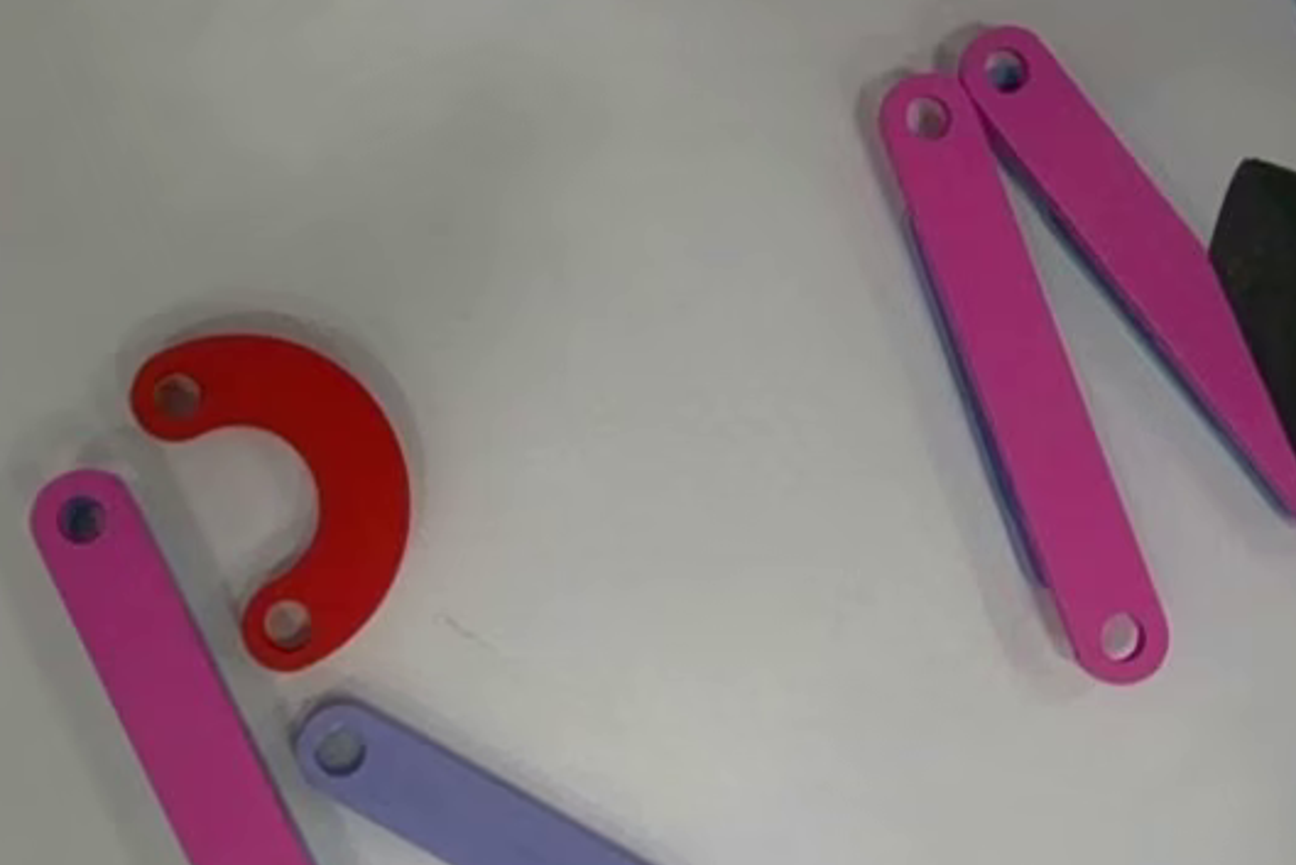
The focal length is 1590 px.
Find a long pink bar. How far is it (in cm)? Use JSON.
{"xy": [1047, 457], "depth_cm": 32.0}
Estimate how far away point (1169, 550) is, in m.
0.331
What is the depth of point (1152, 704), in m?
0.327
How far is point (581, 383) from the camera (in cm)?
32.6
